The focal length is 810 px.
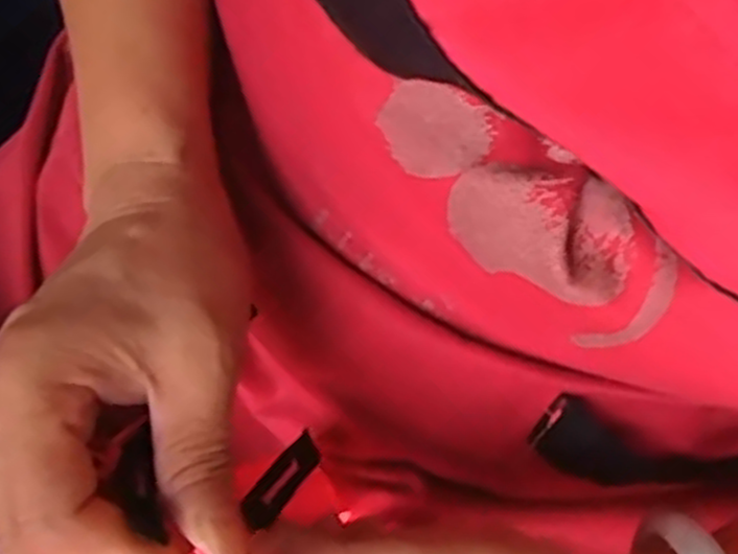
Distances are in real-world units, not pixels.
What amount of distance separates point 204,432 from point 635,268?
12.9 cm

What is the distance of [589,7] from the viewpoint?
158 mm

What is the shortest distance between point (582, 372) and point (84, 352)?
6.13 inches

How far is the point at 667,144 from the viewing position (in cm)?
16.0

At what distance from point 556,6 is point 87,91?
0.18 metres

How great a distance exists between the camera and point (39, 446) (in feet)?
0.69

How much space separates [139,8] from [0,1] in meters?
0.61

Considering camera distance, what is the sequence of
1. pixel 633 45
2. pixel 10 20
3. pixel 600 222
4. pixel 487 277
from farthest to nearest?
pixel 10 20, pixel 487 277, pixel 600 222, pixel 633 45

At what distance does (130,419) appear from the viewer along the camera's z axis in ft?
0.80

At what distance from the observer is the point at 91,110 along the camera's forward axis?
279 mm

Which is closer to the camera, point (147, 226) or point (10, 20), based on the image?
point (147, 226)

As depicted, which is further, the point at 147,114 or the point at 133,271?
the point at 147,114

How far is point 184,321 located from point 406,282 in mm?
81

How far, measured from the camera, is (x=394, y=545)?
23.0 centimetres

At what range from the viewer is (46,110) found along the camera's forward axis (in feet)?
1.36

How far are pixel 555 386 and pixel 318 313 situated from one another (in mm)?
89

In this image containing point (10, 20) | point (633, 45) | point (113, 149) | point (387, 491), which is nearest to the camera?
point (633, 45)

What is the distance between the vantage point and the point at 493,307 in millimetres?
258

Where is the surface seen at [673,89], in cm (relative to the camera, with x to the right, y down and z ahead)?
(6.0, -3.7, 15.8)

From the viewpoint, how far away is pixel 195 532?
0.745 ft

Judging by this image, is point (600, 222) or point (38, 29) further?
point (38, 29)

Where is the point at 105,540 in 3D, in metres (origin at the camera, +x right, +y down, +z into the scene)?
(-0.069, 0.069, 0.214)

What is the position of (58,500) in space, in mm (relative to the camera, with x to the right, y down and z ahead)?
(-79, 57, 209)
